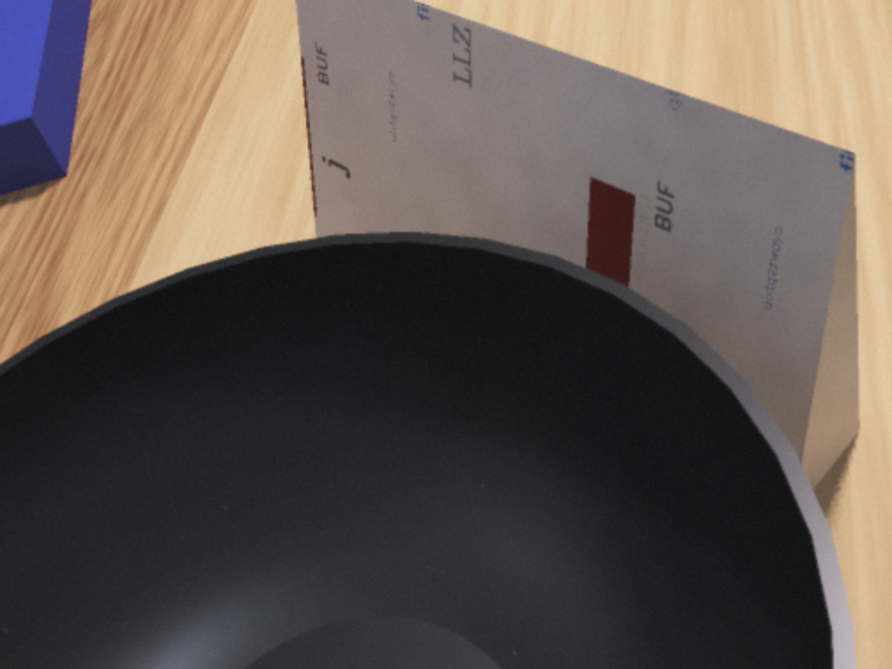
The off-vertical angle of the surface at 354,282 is 11°.
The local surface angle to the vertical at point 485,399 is 35°.
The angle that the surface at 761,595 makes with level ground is 63°.
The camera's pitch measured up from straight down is 45°.
